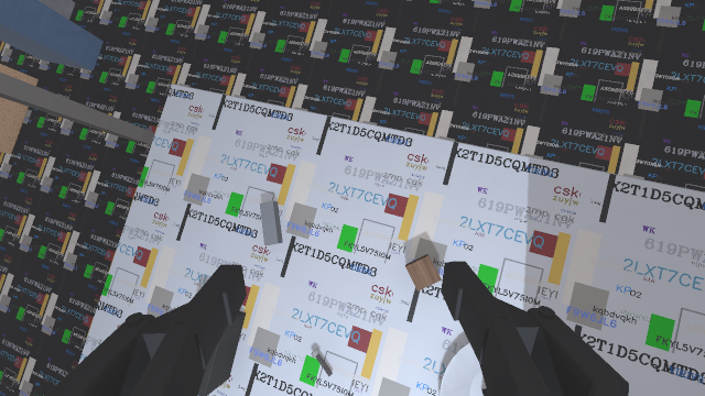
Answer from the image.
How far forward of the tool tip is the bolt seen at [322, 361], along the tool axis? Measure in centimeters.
About 19.9 centimeters.

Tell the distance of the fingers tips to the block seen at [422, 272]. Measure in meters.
Looks like 0.278 meters.

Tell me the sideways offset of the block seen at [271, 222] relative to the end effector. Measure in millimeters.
115 millimeters to the left, approximately.

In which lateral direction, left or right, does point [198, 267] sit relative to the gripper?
Should be left.

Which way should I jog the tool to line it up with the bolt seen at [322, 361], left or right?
I'm going with left.

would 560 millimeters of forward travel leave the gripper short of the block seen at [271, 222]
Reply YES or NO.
NO

